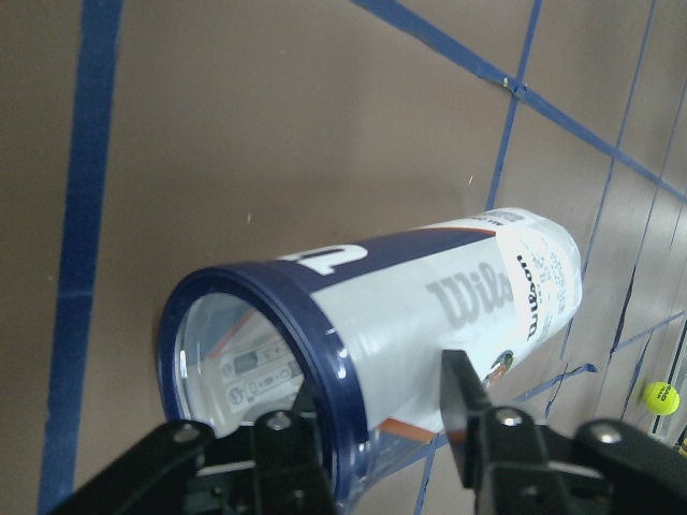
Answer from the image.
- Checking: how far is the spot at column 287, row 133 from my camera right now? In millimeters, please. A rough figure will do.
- 186 mm
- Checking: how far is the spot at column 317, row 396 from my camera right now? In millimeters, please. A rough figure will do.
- 121 mm
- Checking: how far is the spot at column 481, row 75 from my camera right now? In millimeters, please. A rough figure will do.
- 275 mm
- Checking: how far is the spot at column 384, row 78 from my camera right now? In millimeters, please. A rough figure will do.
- 218 mm
